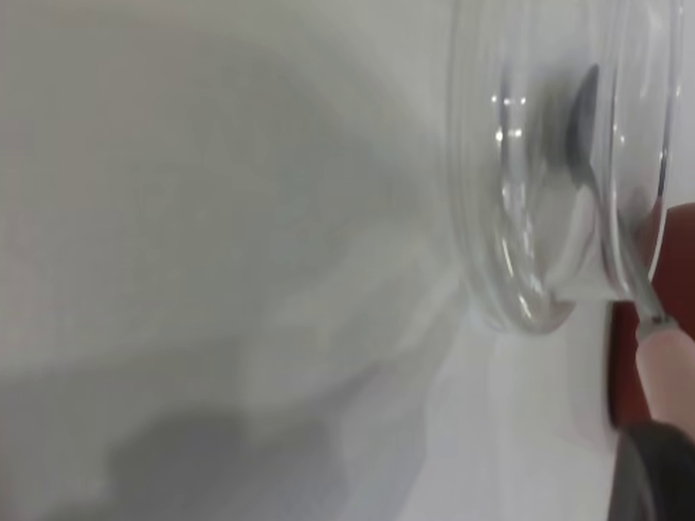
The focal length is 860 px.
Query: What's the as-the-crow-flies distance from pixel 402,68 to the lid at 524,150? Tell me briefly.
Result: 2 in or so.
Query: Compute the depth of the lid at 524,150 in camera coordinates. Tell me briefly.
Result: I'd estimate 7 in.
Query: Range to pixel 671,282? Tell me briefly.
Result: 11 in.
